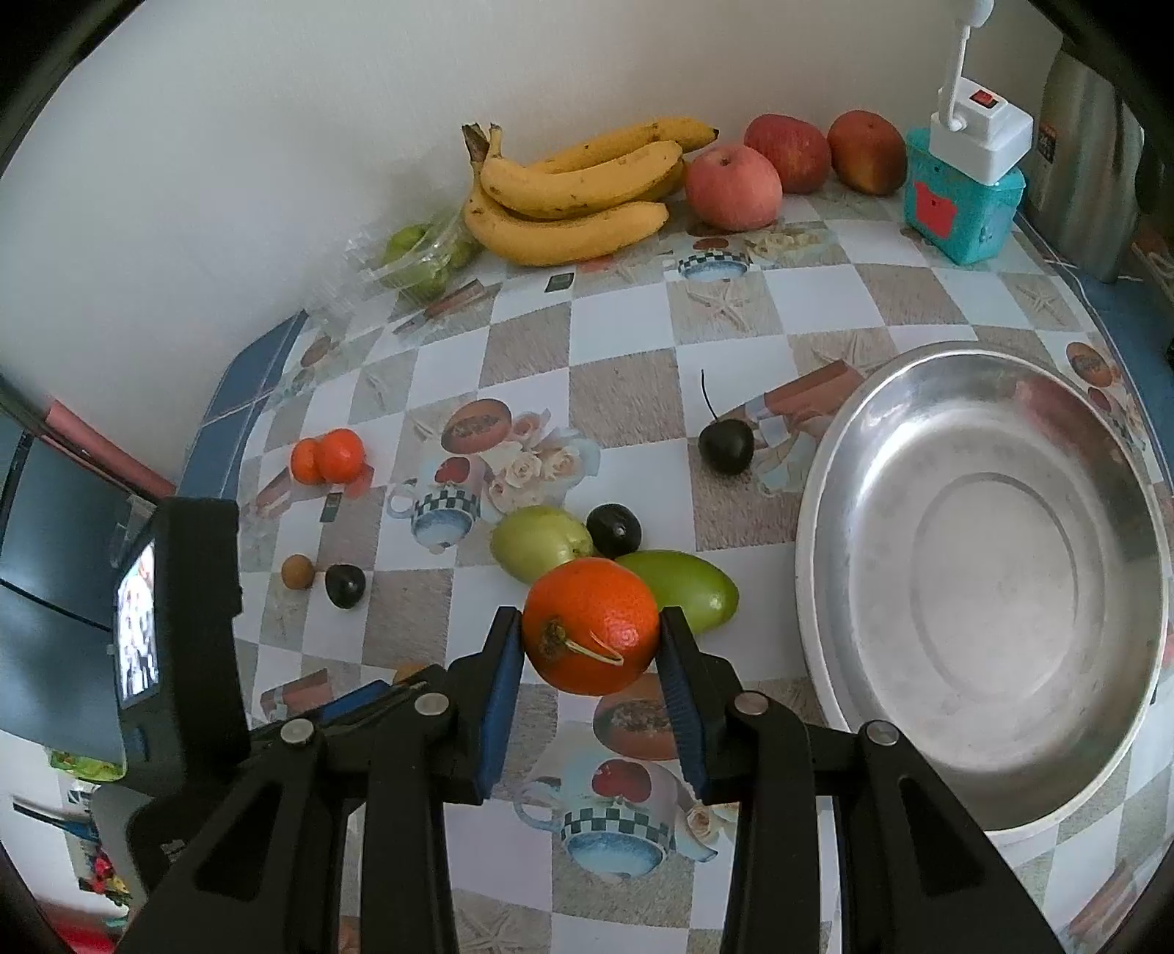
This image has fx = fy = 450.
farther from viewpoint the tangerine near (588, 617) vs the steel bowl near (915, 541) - the steel bowl
